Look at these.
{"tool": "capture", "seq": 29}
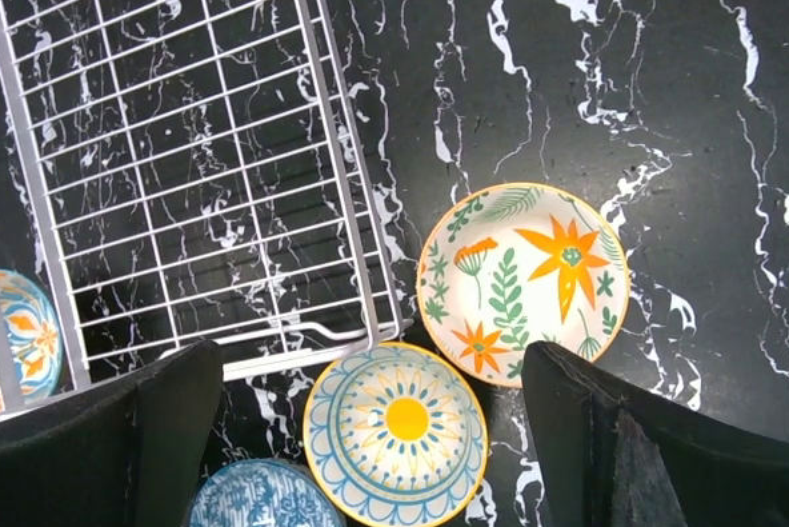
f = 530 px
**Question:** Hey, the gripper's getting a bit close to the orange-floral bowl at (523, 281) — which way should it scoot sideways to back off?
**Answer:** left

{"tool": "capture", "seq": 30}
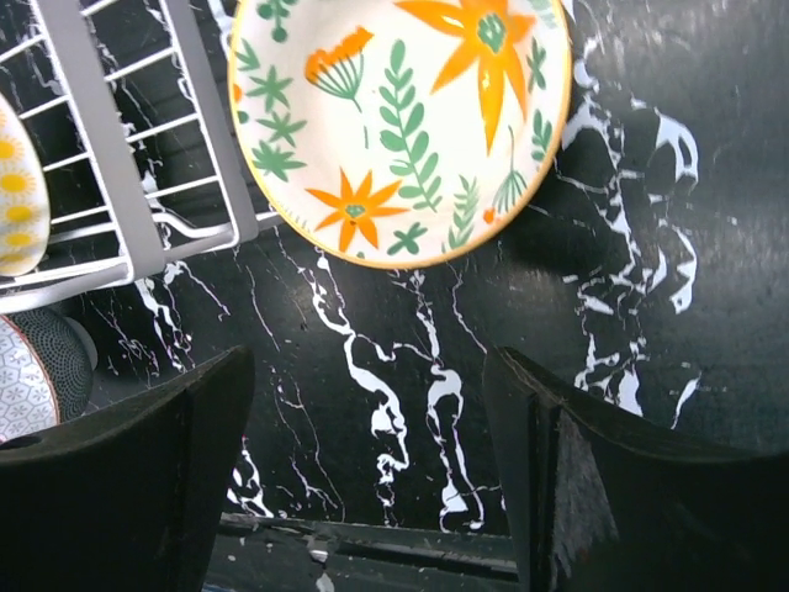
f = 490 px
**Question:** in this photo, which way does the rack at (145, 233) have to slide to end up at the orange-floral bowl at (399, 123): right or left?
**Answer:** right

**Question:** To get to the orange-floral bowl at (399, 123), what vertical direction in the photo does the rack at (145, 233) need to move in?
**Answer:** up

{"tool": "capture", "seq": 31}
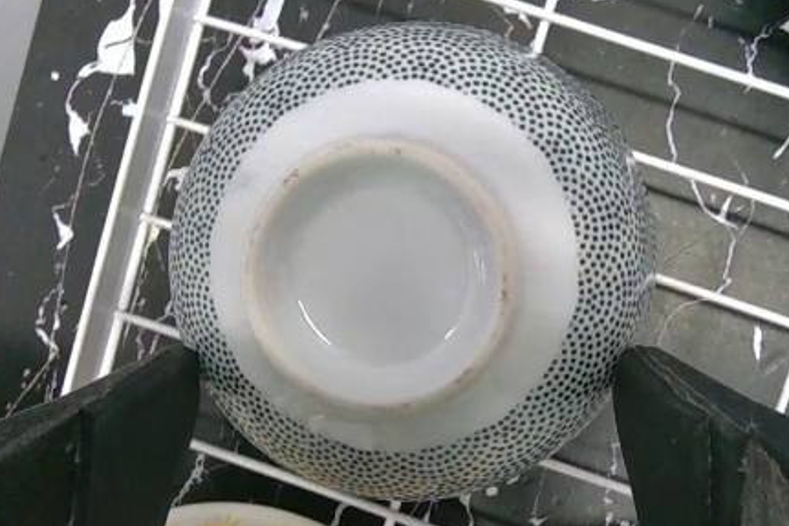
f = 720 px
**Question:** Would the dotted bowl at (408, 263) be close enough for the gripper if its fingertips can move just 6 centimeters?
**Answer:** yes

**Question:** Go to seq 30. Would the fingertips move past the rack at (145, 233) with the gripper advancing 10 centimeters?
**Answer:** yes

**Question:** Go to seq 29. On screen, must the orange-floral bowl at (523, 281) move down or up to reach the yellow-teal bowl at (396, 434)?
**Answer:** down

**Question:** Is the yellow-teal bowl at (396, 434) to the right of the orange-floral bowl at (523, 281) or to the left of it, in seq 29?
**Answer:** left

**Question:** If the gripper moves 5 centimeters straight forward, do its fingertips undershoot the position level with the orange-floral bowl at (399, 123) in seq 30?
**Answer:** yes

